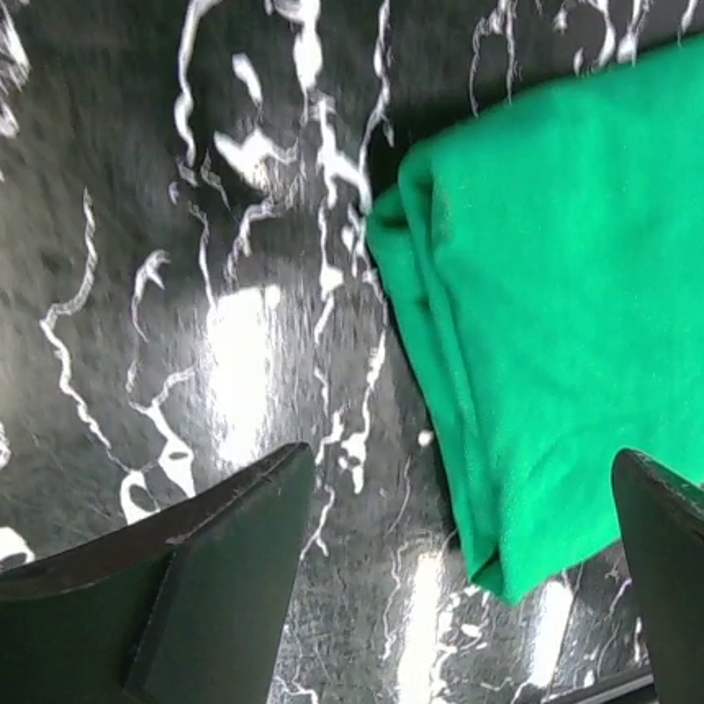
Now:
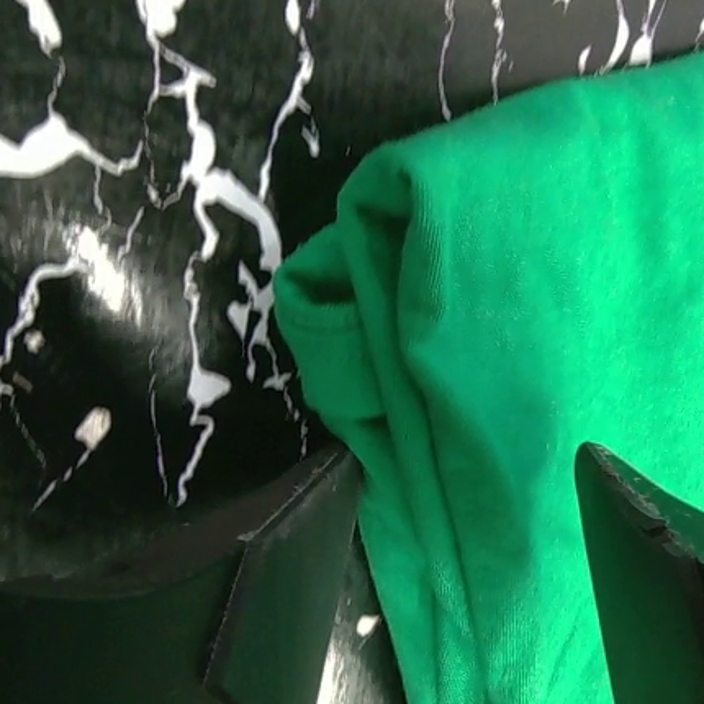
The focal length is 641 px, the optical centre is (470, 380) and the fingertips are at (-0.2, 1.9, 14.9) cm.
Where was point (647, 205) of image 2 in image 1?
[611, 166]
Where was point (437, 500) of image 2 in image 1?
[455, 349]
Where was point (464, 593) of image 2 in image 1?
[474, 408]
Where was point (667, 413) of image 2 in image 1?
[634, 312]
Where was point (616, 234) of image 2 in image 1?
[585, 187]
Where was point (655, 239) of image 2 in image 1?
[619, 189]
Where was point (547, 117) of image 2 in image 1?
[529, 117]
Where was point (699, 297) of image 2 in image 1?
[661, 228]
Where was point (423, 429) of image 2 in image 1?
[445, 306]
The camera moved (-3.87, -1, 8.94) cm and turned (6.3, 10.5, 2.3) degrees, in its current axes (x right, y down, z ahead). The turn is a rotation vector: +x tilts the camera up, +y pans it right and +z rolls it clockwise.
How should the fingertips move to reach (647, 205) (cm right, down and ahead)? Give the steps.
In image 1: (611, 166)
Lens distortion: small
Without the rotation = (611, 166) rotated by (-6.3, -10.5, -2.3) degrees = (482, 243)
Parallax in x = 482 - 647 = -165 px
Pixels from centre = 482 - 470 = 12 px
Depth = (focal length · move right - pixels from centre · move ahead) / parallax = (641 · (-3.87) - 12 · 8.94) / (-165) = (-2480.67 - 107.28) / (-165) = -2587.95 / (-165) = 15.7 cm
Right of the camera = (x - centre x) · depth / focal length = (647 - 470) · 15.7 / 641 = 4.3 cm
Down from the camera = (y - centre y) · depth / focal length = (205 - 380) · 15.7 / 641 = -4.3 cm
Offset = (right, down, depth) - fingertips = (4.3, -4.3, 15.7) - (-0.2, 1.9, 14.9) = (4.5, -6.2, 0.8) cm
If I closed now, would that point be between the fingertips? no
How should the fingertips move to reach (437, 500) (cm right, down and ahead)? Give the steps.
In image 1: (455, 349)
Lens distortion: small
Without the rotation = (455, 349) rotated by (-6.3, -10.5, -2.3) degrees = (336, 423)
Parallax in x = 336 - 437 = -101 px
Pixels from centre = 336 - 470 = -134 px
Depth = (focal length · move right - pixels from centre · move ahead) / parallax = (641 · (-3.87) - (-134) · 8.94) / (-101) = (-2480.67 - (-1197.96)) / (-101) = -1282.71 / (-101) = 12.7 cm
Right of the camera = (x - centre x) · depth / focal length = (437 - 470) · 12.7 / 641 = -0.7 cm
Down from the camera = (y - centre y) · depth / focal length = (500 - 380) · 12.7 / 641 = 2.4 cm
Offset = (right, down, depth) - fingertips = (-0.7, 2.4, 12.7) - (-0.2, 1.9, 14.9) = (-0.5, 0.5, -2.2) cm
If I closed now, would that point be between the fingertips? maybe
